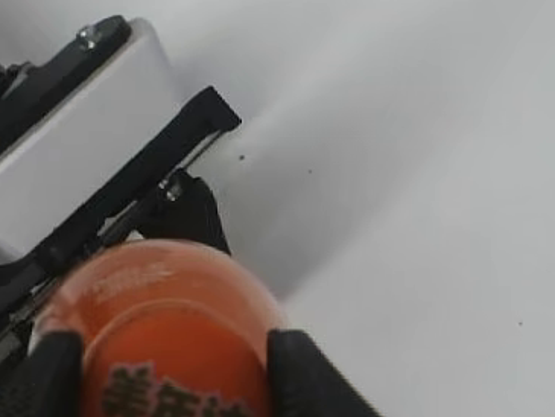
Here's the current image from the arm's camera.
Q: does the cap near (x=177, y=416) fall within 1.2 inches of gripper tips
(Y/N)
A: Y
